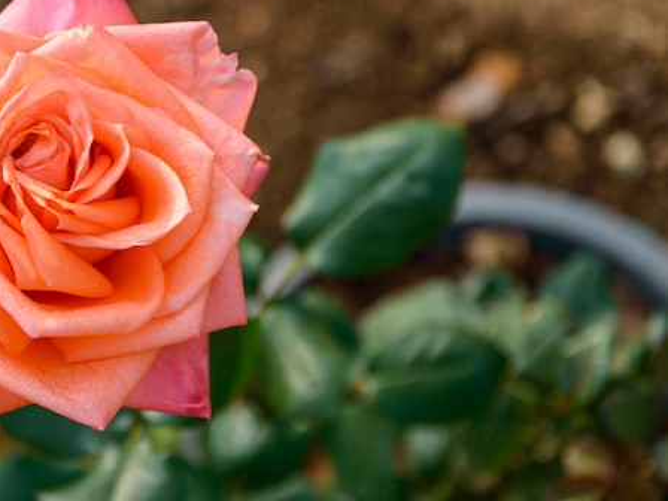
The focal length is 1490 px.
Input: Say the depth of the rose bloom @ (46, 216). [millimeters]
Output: ~287 mm
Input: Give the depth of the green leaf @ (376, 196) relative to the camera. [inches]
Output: ~15 in
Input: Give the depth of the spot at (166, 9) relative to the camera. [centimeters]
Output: ~70 cm
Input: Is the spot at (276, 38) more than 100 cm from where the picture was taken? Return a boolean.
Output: False
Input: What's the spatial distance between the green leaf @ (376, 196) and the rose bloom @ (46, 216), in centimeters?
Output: ~13 cm
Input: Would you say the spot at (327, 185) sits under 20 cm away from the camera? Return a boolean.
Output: False
